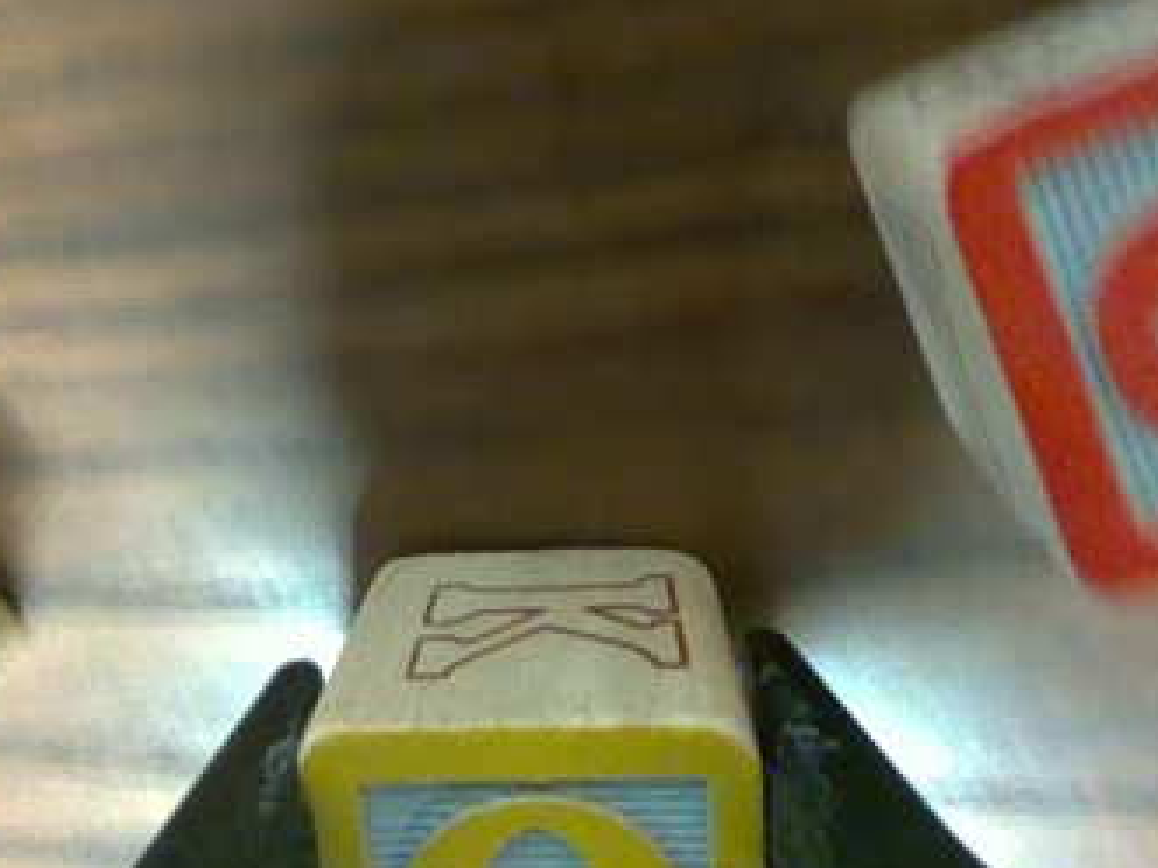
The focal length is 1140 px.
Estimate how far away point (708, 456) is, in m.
0.099
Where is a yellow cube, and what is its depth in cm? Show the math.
Position in the image: (530, 754)
Edges: (302, 759), (757, 759)
Size in pixels = 757 - 302 = 455 px
Real size ≈ 3.0 cm
Distance from the camera = focal length × real size / size in pixels = 1140 × 3.0 / 455 = 7.5 cm
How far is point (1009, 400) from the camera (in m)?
0.065
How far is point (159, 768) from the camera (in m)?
0.114
